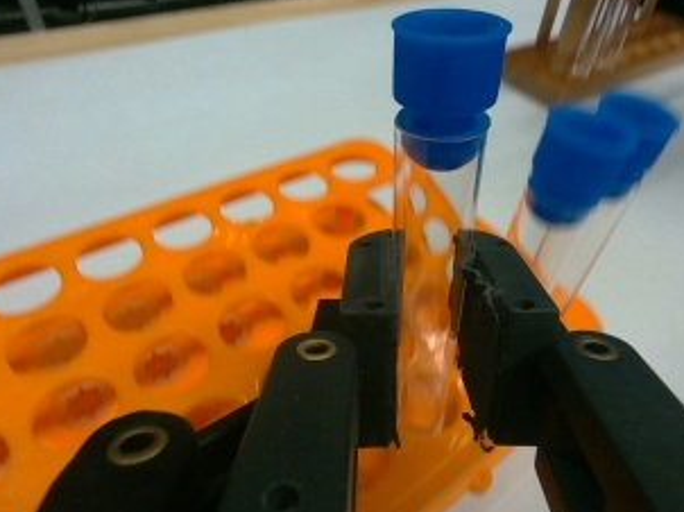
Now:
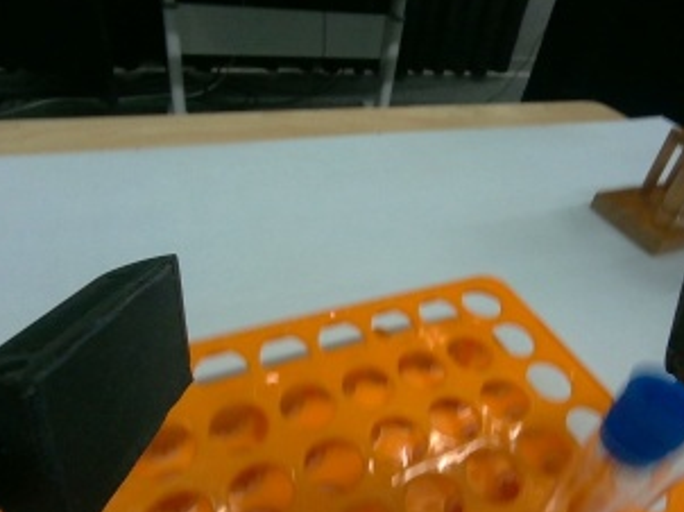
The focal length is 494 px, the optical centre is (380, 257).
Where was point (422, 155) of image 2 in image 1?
[299, 42]
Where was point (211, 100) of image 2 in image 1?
hidden
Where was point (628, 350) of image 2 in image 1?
hidden
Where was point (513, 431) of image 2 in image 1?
hidden
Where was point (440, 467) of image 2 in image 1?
hidden
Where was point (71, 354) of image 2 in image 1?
on the gripper
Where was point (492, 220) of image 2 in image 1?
[381, 98]
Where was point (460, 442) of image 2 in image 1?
hidden
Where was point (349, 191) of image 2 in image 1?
[216, 89]
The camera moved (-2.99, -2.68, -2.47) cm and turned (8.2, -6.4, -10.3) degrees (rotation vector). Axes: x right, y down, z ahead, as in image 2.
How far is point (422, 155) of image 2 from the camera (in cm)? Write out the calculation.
Match in image 1: (299, 42)
Lens distortion: small
Corrected for the turn = (299, 42) rotated by (-8.2, 6.4, 10.3) degrees = (388, 117)
Shift in y = 117 − 155 = -38 px
Pixels from centre = 117 − 257 = -140 px
Depth = (focal length × move down − pixels from centre × move ahead) ÷ shift = (494 × (-2.68) − (-140) × (-2.47)) ÷ (-38) = (-1323.92 − 345.8) ÷ (-38) = -1669.72 ÷ (-38) = 43.9 cm
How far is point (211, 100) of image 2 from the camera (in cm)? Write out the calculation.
Match in image 1: hidden, so can't triangulate
Depth ≈ 186.0 cm
